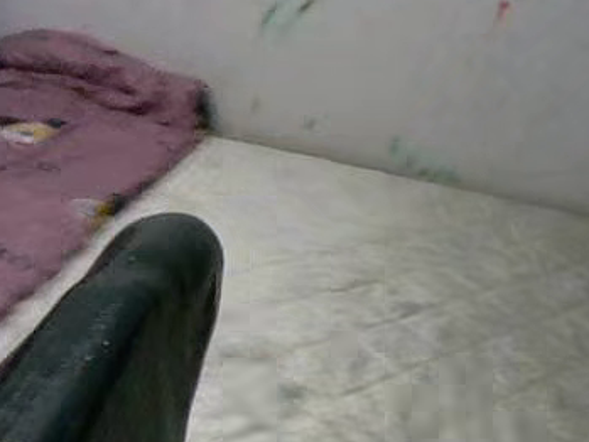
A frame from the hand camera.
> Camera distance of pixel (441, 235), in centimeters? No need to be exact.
124cm
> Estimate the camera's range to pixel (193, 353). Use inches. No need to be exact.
4in
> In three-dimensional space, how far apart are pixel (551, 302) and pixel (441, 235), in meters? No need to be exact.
0.25m
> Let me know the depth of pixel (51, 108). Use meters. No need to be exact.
1.36m
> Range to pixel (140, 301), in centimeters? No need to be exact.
8cm
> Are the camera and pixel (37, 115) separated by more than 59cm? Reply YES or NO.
YES
